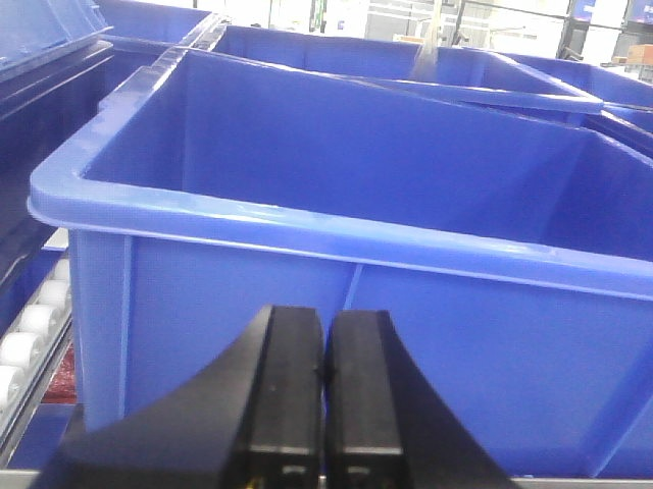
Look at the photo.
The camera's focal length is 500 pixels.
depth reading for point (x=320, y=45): 88.3 centimeters.
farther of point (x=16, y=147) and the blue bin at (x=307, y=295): Point (x=16, y=147).
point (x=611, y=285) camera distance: 23.8 centimeters.
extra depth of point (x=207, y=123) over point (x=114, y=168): 25.7 centimeters.
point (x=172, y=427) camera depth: 6.6 centimeters.
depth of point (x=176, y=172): 49.3 centimeters.
